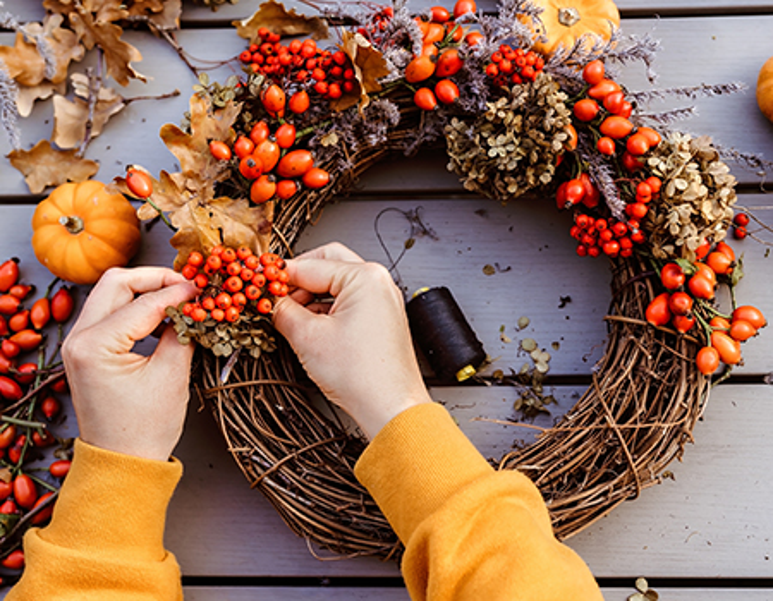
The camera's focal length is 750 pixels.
Input: distance camera the small orange pumpkin at pixel (85,232)
A. 990 mm
B. 142 mm
C. 518 mm
D. 272 mm
Output: C.
Input: distance camera the surface at (277,124)
A. 1043 mm
B. 485 mm
Output: B.
Input: distance camera the dried grass sprig at pixel (686,91)
A. 1891 mm
B. 945 mm
C. 3784 mm
D. 472 mm
Output: D.
Input: distance camera the sweater cuff at pixel (418,466)
A. 277 mm
B. 418 mm
C. 184 mm
Output: B.
Input: distance camera the wicker wreath at pixel (560,461)
A. 299 mm
B. 1181 mm
C. 473 mm
D. 747 mm
Output: C.
Input: distance camera the dark teal thread spool at pixel (444,333)
A. 130 mm
B. 66 mm
C. 257 mm
D. 505 mm
Output: D.
Input: Estimate how far from the lens the surface at (490,138) is.
A. 765 mm
B. 181 mm
C. 293 mm
D. 473 mm
Output: D.
